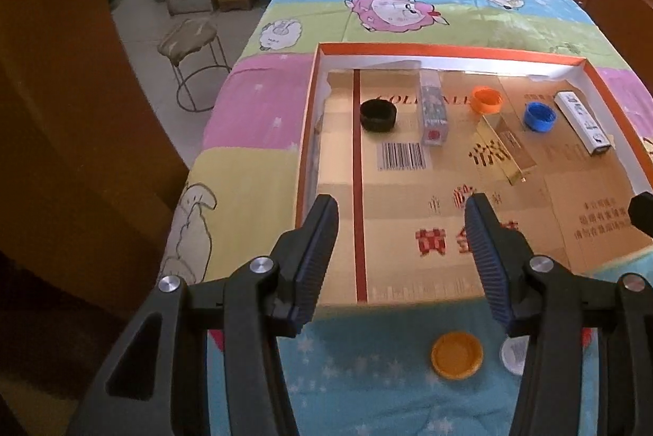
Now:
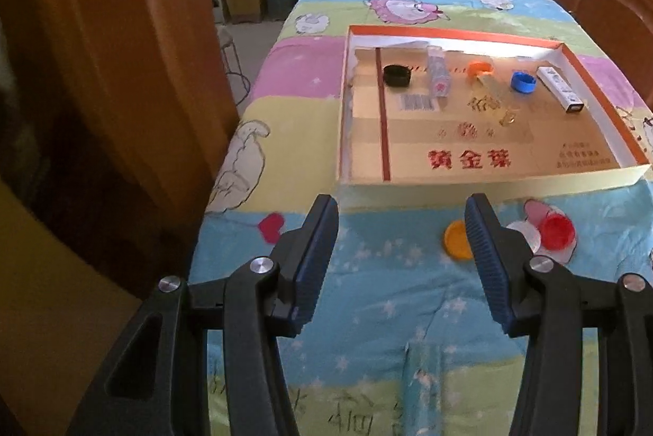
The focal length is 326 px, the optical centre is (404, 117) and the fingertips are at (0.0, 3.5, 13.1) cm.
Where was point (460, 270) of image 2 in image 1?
[449, 390]
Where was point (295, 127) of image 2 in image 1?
[247, 197]
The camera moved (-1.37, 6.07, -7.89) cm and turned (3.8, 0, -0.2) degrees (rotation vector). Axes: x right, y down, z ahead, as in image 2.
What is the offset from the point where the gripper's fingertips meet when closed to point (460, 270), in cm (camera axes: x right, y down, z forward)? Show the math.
In image 1: (449, 390)
Lens distortion: too large to triangulate
Depth ≈ 20.7 cm
Right of the camera ≈ 3.9 cm
Down from the camera ≈ 10.7 cm
Offset = (right, down, depth) − fingertips = (3.9, 10.7, 20.7) − (0.0, 3.5, 13.1) = (3.9, 7.2, 7.6) cm
Between the fingers? no
